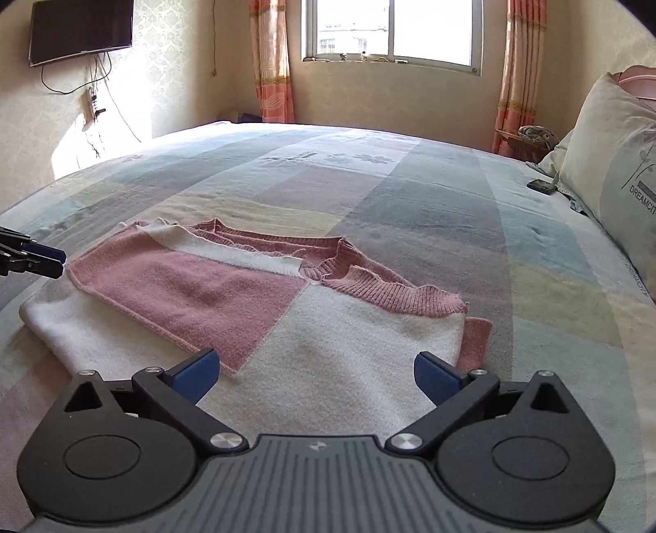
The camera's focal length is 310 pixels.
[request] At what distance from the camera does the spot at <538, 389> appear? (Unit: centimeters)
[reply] 6.8 cm.
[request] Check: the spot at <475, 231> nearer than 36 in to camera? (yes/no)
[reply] Yes.
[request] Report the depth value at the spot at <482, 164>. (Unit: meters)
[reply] 0.872 m.
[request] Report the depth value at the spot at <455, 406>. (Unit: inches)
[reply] 2.7 in.
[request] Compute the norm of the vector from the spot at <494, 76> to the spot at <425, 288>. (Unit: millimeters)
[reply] 2252 mm.
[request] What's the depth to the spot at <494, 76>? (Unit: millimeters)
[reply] 1539 mm.
